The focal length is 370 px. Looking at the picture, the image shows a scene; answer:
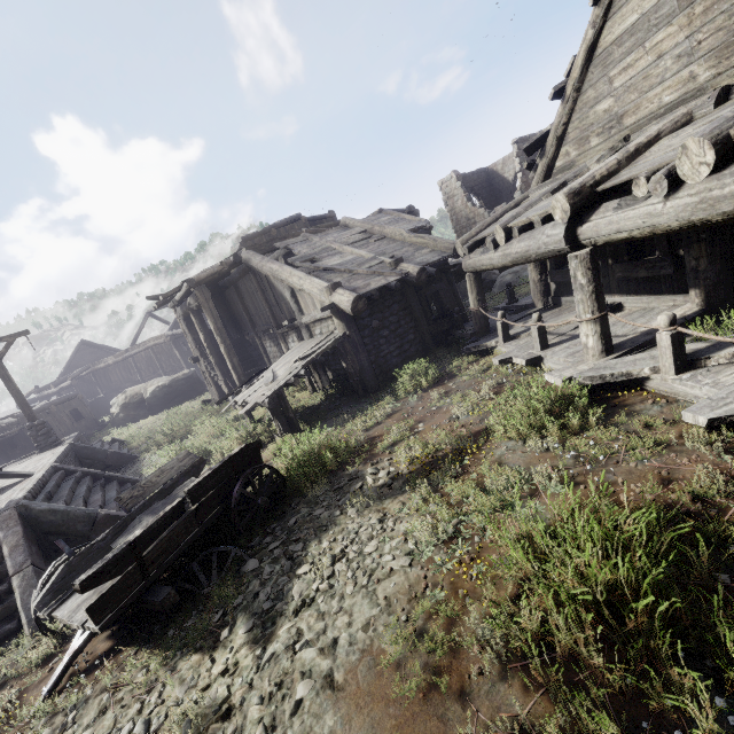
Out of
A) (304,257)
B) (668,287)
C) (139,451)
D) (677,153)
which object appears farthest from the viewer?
(139,451)

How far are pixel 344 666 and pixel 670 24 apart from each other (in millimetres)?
9432

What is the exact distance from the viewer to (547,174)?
30.7 feet

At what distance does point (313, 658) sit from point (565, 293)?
9.72 m

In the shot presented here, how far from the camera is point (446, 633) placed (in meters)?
3.06

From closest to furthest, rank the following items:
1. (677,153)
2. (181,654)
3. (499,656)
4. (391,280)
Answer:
1. (499,656)
2. (181,654)
3. (677,153)
4. (391,280)

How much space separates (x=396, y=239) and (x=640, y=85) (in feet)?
27.3

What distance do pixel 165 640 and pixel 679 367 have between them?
716cm

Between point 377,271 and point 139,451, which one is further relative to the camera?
point 139,451

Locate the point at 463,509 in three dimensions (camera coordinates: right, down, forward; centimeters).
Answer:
(112, 166, 425)

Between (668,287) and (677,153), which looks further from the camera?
(668,287)

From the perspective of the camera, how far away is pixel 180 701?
3.40 meters

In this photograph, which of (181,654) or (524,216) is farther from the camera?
(524,216)

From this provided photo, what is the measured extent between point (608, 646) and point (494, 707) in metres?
0.89

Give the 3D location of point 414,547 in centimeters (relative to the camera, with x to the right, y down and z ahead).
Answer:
(53, 203, 412)

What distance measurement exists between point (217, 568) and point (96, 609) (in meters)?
1.40

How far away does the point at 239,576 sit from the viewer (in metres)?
4.86

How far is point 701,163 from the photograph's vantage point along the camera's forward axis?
3.73m

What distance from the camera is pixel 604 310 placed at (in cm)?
575

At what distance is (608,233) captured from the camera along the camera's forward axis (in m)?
5.08

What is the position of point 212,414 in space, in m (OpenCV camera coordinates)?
(-6.84, 2.11, 16.28)

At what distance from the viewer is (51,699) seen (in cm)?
408

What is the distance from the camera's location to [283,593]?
4238mm
